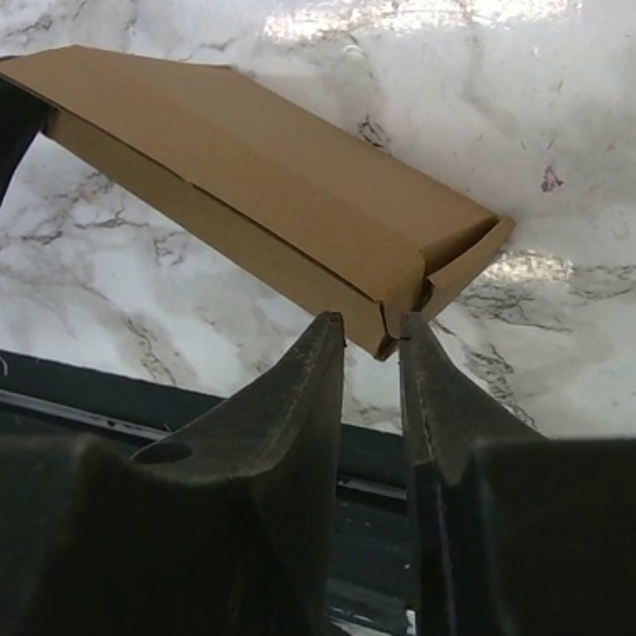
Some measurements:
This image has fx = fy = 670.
How far off are the gripper fingertips from the box at (260,188)? Report lengths in cm. Digits only.
4.9
